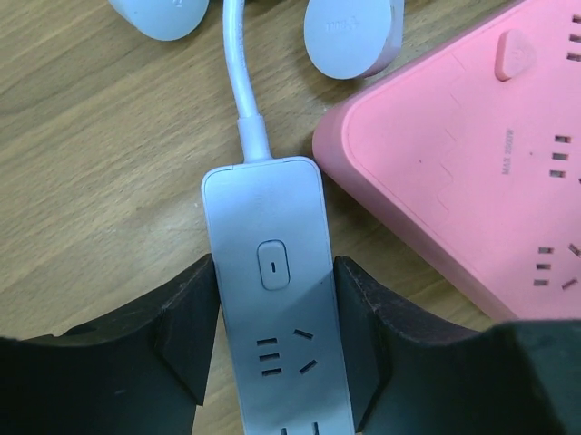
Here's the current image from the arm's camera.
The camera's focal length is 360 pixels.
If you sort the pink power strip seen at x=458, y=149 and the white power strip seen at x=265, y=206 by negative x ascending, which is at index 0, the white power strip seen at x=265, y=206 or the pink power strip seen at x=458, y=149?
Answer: The pink power strip
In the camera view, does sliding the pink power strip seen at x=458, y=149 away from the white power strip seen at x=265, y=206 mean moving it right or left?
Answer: Right
